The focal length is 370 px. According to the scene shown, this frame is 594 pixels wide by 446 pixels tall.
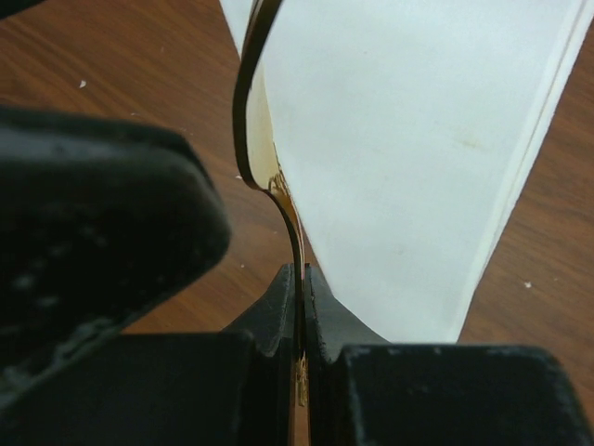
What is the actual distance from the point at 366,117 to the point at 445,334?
204 mm

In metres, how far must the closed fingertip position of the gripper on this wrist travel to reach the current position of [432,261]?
0.201

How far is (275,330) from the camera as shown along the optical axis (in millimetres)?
82

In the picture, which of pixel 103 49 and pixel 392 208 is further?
pixel 103 49

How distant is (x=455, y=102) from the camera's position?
31.9cm

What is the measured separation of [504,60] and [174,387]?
37.0 centimetres

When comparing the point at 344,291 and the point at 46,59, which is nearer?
the point at 344,291

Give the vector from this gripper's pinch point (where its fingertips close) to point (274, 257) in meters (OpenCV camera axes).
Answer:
(-0.028, 0.010, 0.203)

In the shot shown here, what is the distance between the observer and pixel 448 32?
1.061 ft

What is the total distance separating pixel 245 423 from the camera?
0.041 metres

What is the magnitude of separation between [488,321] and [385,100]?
0.213 metres

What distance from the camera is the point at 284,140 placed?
0.355 meters

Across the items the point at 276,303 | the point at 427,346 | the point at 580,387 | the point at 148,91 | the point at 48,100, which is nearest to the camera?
the point at 427,346

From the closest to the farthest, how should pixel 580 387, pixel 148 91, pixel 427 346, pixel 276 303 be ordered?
pixel 427 346
pixel 276 303
pixel 580 387
pixel 148 91

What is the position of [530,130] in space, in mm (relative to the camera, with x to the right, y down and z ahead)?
(190, -82, 304)

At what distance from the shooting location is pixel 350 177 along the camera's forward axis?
13.29 inches

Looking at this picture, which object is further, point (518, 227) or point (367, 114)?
point (367, 114)

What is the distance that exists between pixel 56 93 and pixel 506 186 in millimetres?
497

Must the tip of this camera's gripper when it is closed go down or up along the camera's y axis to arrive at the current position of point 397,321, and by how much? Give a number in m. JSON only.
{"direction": "down", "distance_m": 0.063}

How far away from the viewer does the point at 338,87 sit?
1.132 ft

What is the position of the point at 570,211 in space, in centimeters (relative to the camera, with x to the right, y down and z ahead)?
(21.7, -1.4, 29.4)

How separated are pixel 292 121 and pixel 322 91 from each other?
40mm

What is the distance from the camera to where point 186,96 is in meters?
0.385

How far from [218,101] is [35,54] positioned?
0.851ft

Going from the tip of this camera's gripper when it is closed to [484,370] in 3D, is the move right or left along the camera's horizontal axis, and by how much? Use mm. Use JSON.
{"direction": "right", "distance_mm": 17}

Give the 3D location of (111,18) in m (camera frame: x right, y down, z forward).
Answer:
(-0.221, -0.242, 0.414)

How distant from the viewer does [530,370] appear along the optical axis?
0.104 feet
